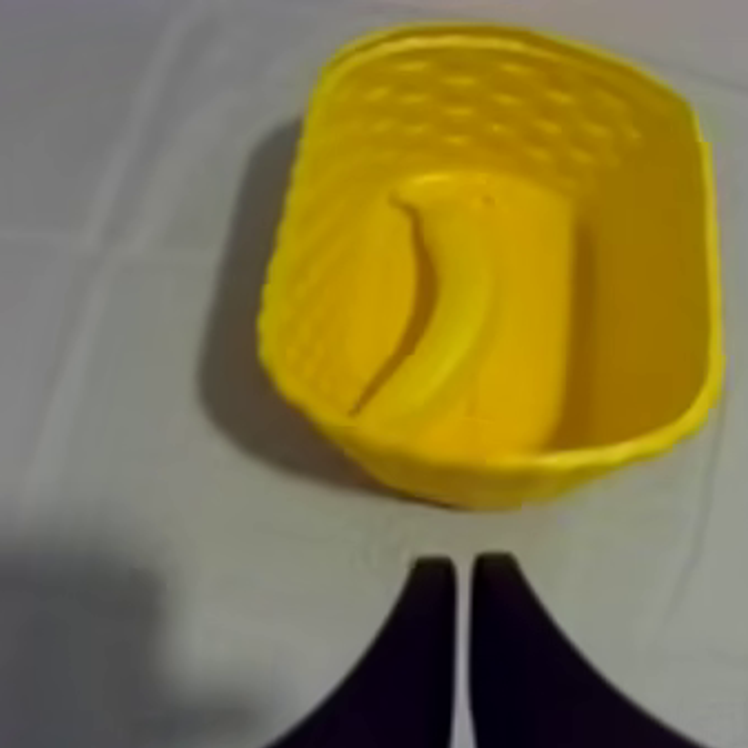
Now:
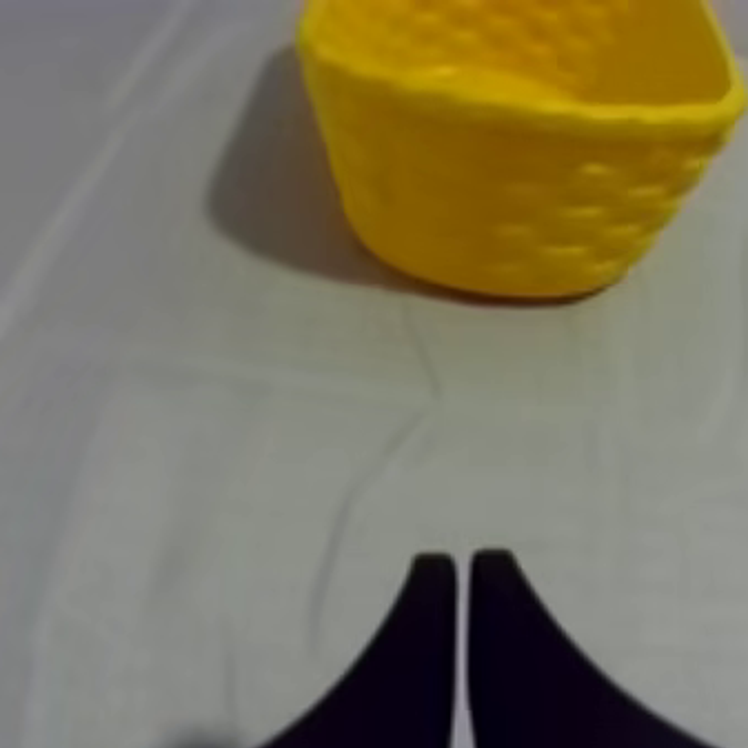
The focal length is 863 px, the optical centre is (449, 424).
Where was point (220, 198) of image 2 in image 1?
[210, 382]
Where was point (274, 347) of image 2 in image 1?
[269, 570]
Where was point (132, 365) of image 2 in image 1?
[149, 591]
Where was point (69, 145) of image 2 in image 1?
[58, 296]
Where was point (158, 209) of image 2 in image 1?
[152, 393]
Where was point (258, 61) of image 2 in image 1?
[241, 154]
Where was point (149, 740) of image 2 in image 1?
out of view
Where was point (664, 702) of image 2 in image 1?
out of view
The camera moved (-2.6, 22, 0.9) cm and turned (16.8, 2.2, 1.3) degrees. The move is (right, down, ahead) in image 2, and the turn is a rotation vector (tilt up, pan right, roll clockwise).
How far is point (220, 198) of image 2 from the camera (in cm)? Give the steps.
Same point in image 1: (210, 382)
Lens distortion: too large to triangulate
Depth by eye ~ 41.5 cm
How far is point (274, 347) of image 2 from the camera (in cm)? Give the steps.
Same point in image 1: (269, 570)
Lens distortion: small
Without the rotation = (269, 570) rotated by (-16.8, -2.2, -1.3) degrees = (220, 860)
Disparity in y = 860 - 347 = 513 px
Pixels from centre = 860 - 424 = 436 px
Depth = (focal length * move down - pixels from centre * move ahead) / disparity = (863 * 22 - 436 * 0.9) / 513 = (18986 - 392.4) / 513 = 18593.6 / 513 = 36.2 cm
